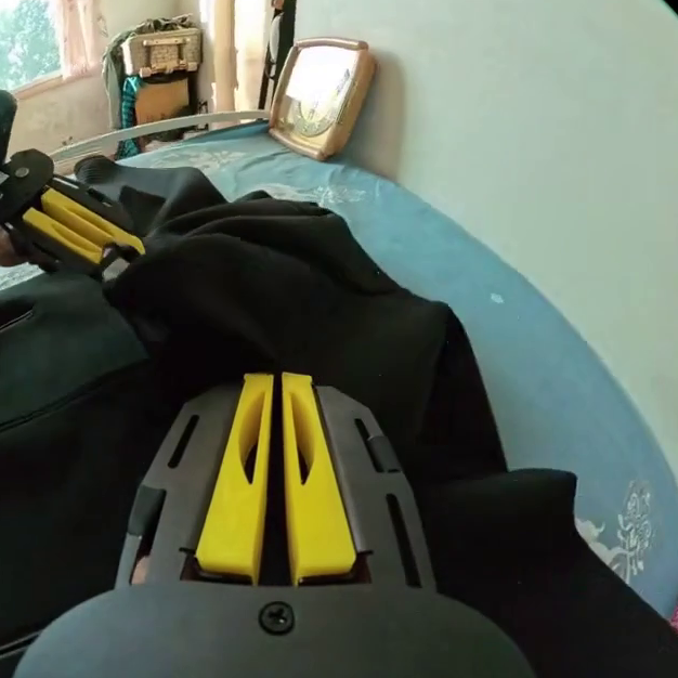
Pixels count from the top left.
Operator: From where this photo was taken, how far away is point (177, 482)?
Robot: Looks like 6.4 centimeters.
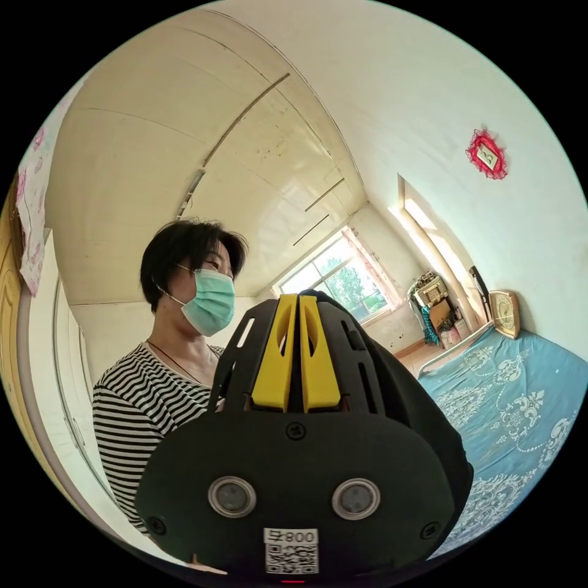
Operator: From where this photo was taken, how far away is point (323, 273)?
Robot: Looks like 361.6 centimeters.
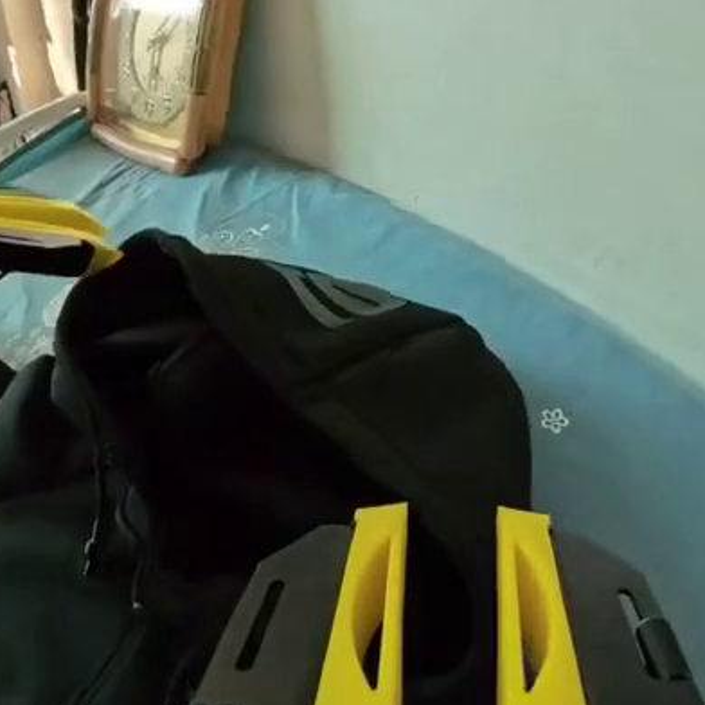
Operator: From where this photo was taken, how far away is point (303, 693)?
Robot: Looks like 6.4 centimeters.
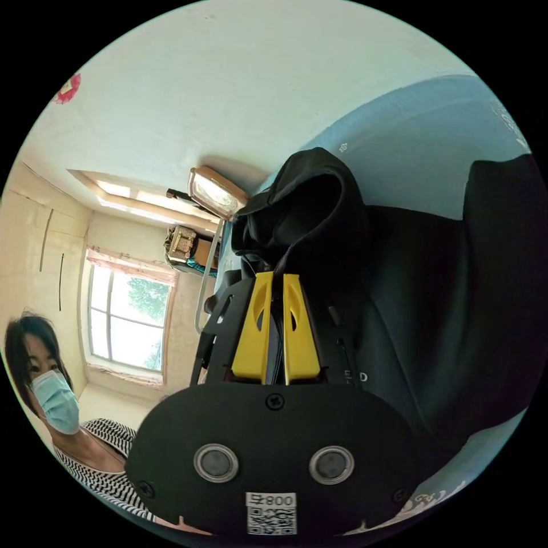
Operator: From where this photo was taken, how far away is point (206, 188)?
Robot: Looks like 68.3 centimeters.
